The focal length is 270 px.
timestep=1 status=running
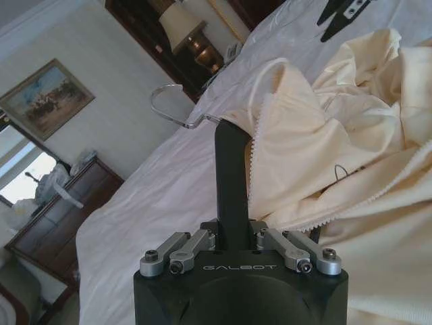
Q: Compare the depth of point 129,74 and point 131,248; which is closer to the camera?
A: Point 131,248
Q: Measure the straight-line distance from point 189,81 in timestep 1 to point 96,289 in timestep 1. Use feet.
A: Approximately 11.5 feet
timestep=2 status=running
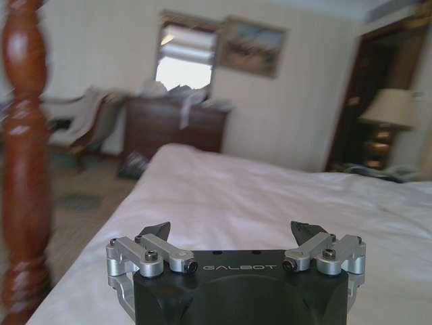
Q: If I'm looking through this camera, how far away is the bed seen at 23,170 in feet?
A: Approximately 1.7 feet
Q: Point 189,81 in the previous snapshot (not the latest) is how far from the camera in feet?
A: Approximately 12.4 feet
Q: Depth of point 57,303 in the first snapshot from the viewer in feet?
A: Approximately 9.8 feet
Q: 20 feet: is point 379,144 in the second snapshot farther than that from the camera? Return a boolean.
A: False
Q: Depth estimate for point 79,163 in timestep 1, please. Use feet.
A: Approximately 9.3 feet
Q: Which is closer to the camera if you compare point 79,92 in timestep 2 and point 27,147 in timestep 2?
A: Point 27,147 in timestep 2
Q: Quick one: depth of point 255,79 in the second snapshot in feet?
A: Approximately 11.5 feet
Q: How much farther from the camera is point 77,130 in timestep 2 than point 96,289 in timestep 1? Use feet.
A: 7.0 feet
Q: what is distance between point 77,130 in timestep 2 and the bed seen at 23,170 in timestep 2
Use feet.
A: Approximately 8.2 feet
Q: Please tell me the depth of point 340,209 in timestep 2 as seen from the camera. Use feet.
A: Approximately 3.5 feet
